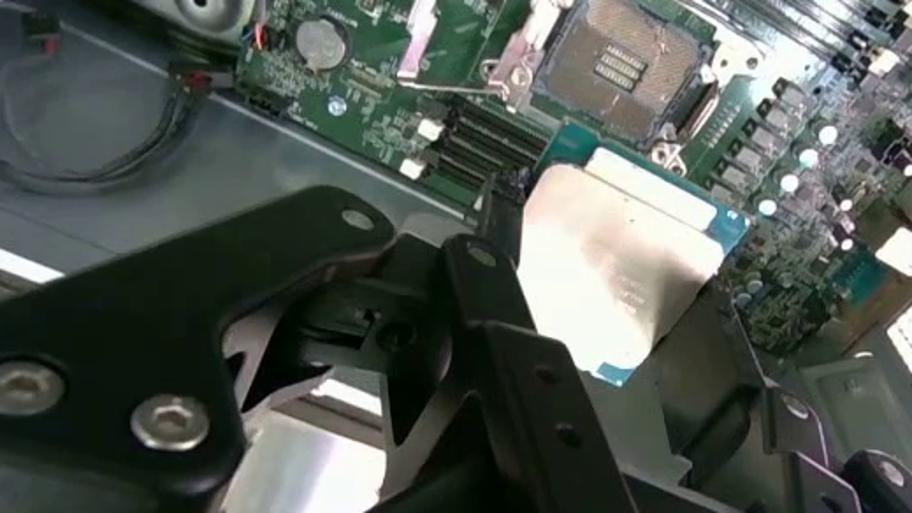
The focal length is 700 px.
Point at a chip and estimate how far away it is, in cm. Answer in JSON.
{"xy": [619, 64], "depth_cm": 28.8}
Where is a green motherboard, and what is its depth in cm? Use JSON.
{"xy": [795, 46], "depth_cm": 28.4}
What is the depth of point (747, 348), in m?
0.135
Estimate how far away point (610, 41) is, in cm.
28.3
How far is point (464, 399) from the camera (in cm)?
8.9
